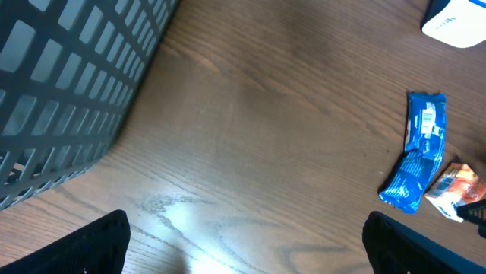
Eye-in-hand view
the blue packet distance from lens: 0.367 meters
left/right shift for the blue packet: Right by 0.266 meters
